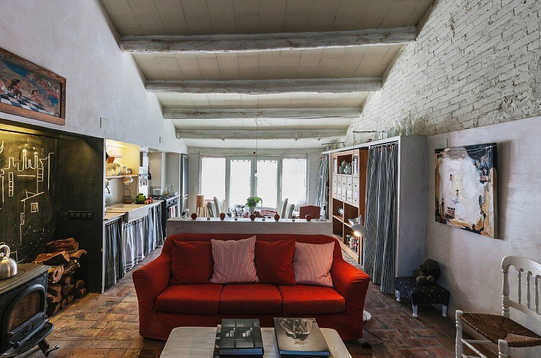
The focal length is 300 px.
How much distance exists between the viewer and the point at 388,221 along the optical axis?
13.7ft

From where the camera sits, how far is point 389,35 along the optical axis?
163 inches

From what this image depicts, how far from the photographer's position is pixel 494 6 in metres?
2.86

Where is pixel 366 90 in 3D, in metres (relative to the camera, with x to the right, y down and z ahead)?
(1.68, -1.58, 5.42)

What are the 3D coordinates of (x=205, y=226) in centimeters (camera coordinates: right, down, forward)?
(-82, 58, 373)

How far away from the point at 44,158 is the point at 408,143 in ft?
15.0

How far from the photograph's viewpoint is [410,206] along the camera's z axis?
3973mm

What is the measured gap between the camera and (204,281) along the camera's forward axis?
325 cm

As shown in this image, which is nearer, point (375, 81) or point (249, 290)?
point (249, 290)

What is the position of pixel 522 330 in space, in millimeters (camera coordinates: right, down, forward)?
(1843, 1110, 2417)

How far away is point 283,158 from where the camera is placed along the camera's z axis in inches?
375

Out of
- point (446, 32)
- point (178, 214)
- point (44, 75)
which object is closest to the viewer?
point (44, 75)

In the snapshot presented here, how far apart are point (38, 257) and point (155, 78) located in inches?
134

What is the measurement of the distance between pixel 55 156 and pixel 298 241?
332 cm

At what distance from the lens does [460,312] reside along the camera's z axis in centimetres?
268

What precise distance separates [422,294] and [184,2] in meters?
4.44

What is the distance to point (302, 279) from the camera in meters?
3.31

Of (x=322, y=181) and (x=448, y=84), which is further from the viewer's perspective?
(x=322, y=181)

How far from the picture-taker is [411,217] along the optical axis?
13.1 feet

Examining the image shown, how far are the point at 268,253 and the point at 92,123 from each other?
2.56 meters

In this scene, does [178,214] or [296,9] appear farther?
[178,214]

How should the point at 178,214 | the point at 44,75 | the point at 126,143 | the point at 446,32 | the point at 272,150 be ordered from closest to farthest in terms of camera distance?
the point at 44,75, the point at 446,32, the point at 126,143, the point at 178,214, the point at 272,150

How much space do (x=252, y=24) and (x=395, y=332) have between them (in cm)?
402
